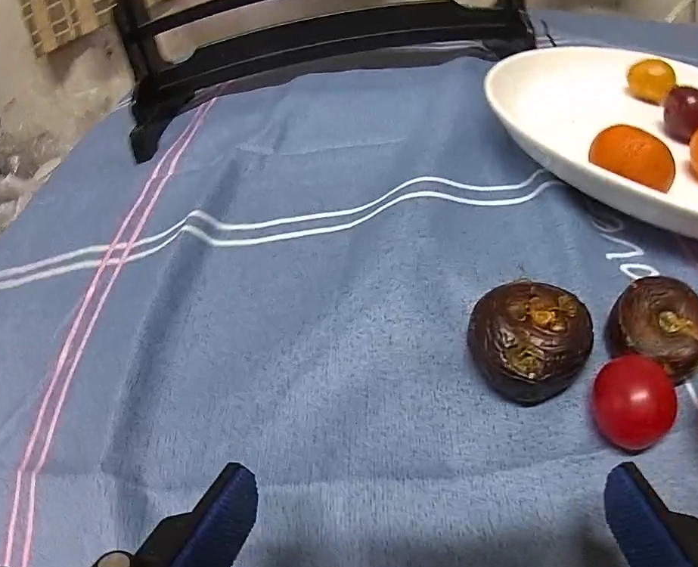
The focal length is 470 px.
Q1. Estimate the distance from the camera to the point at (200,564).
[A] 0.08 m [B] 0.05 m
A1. A

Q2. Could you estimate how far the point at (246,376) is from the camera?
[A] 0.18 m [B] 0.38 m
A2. A

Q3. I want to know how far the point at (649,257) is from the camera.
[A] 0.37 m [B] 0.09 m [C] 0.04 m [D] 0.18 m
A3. D

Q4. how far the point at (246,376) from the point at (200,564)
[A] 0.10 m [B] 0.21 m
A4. A

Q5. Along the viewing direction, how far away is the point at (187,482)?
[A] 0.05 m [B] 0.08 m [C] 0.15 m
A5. C

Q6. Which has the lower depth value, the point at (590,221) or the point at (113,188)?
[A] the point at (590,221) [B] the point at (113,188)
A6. A

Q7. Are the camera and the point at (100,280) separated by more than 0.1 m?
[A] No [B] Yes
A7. B

